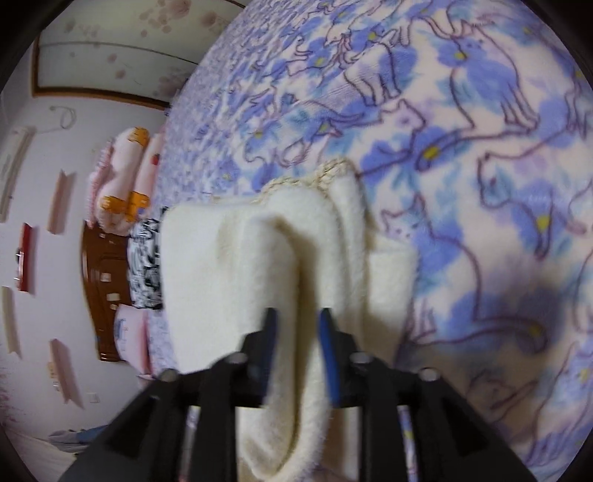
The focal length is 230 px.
Let me know the depth of the surface at (x=311, y=202). Report lengths in inches. approximately 6.2 inches
The surface at (x=234, y=125) — depth? Report lengths in inches. approximately 13.4 inches
How far into the scene is the surface at (x=347, y=134), counting from the camera? Report lengths in inches. approximately 7.0 inches
How do the surface at (x=174, y=165) and the surface at (x=187, y=180) compare, which is closer to the camera? the surface at (x=187, y=180)
how far away is the surface at (x=394, y=362) from the camera in this shot
Report lengths in inches. approximately 5.7 inches
Range to the surface at (x=181, y=274)? Report lengths in inches. approximately 10.4 inches
distance the surface at (x=234, y=125) and the surface at (x=187, y=180)
Report lengths in inches. approximately 10.3 inches
